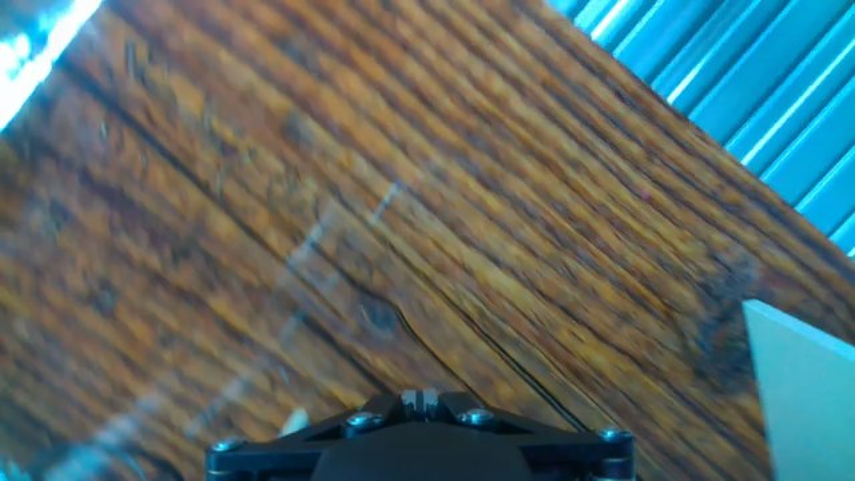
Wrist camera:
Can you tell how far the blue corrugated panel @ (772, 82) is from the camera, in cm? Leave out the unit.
48.1
